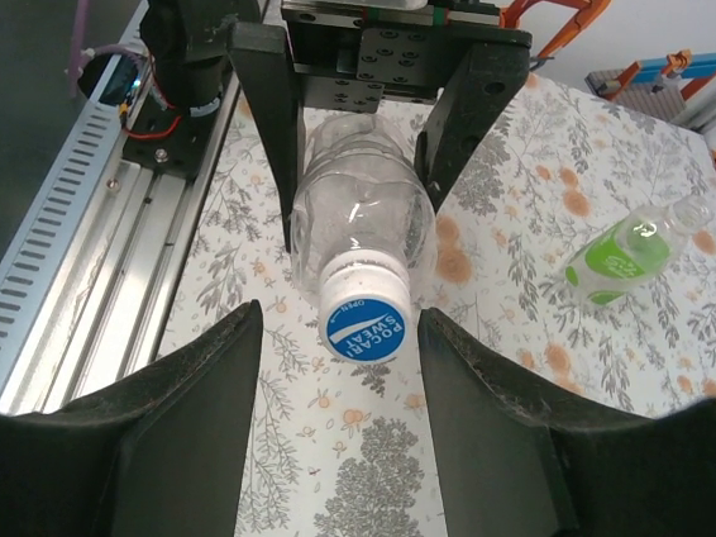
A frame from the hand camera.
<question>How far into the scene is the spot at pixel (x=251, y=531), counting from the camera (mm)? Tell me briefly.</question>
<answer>Roughly 354 mm.</answer>
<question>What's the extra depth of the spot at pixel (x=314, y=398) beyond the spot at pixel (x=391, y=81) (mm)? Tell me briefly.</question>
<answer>Around 196 mm, I think.</answer>
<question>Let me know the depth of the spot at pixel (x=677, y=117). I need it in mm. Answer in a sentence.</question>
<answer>It's roughly 858 mm from the lens.</answer>
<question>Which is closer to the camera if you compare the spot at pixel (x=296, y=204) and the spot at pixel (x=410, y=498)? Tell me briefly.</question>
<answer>Closer: the spot at pixel (x=296, y=204)</answer>
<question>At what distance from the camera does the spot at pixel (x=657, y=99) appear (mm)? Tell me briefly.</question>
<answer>Depth: 833 mm.</answer>
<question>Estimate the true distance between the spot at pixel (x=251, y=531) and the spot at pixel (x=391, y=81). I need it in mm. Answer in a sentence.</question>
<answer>I get 315 mm.</answer>
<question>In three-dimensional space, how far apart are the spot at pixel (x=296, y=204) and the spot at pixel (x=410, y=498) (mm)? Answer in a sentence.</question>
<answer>The distance is about 292 mm.</answer>
